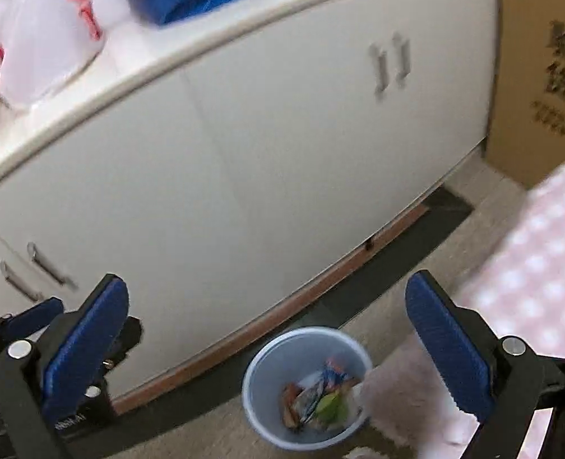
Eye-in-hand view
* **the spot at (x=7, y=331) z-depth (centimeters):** 17.2
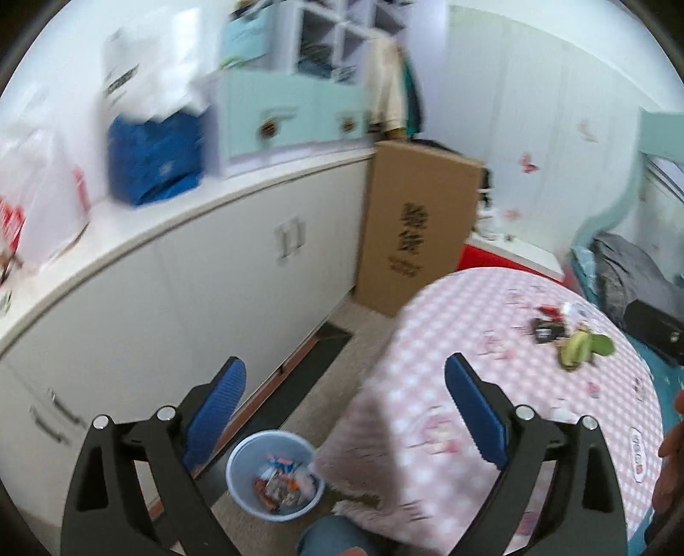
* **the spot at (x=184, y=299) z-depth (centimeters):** 48.4
